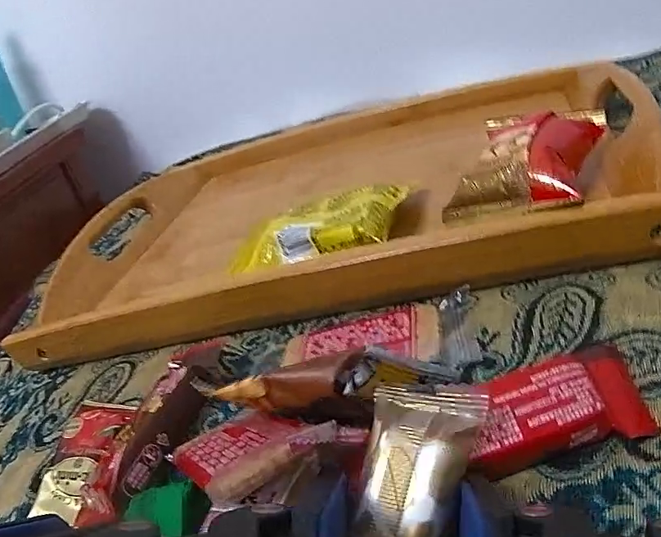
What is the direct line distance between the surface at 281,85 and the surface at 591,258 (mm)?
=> 553
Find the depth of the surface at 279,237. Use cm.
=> 29
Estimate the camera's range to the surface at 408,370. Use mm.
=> 166
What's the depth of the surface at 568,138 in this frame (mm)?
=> 256
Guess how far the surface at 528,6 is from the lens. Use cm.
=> 60
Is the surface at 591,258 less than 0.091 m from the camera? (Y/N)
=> N.
